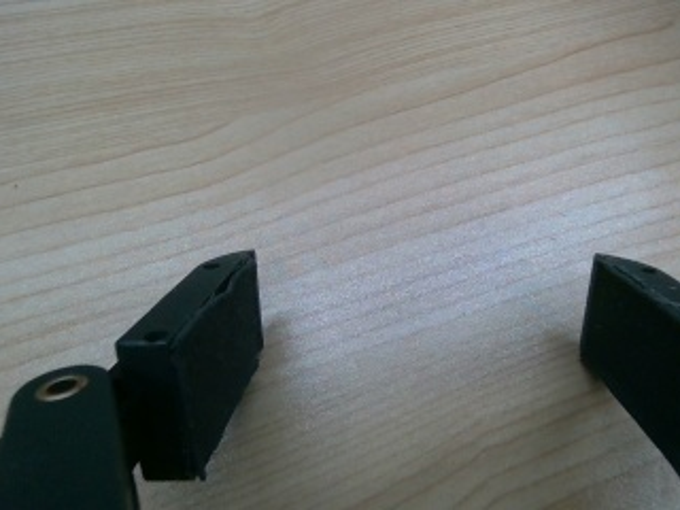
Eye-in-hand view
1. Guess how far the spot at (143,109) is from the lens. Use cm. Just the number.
14.8
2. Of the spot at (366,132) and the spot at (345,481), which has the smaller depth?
spot at (345,481)
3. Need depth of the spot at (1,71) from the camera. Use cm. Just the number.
16.0
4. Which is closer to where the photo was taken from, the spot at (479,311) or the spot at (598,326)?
spot at (598,326)
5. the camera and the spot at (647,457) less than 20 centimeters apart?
Yes
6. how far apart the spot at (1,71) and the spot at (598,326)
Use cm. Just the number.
19.1
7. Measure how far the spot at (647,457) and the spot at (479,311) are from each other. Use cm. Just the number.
4.5
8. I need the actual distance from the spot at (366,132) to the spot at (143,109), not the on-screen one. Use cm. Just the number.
7.0
